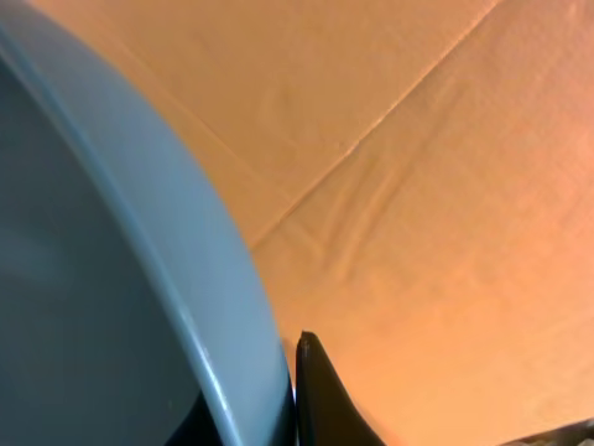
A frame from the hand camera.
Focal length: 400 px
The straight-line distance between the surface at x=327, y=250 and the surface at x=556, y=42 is 29 cm.
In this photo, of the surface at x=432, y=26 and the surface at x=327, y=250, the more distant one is the surface at x=327, y=250.
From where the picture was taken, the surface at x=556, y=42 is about 31 cm away.
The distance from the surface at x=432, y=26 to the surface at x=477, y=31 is 3 cm.
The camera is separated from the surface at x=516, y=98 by 34 cm.
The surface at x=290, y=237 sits 49 cm from the camera.
